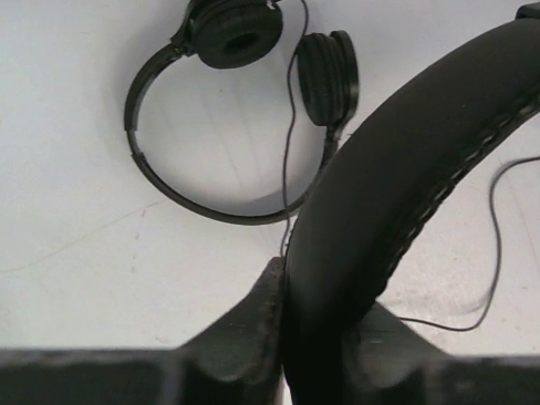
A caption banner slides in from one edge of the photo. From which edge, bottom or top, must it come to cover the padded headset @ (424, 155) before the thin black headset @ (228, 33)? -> Bottom.
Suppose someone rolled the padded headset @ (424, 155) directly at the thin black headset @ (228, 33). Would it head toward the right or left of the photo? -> Left.
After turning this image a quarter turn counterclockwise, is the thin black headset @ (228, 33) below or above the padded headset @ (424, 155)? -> Below.
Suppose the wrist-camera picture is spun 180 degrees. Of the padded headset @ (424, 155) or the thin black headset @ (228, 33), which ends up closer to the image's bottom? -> The thin black headset.
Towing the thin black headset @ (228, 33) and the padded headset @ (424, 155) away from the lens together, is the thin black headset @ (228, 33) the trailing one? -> No.
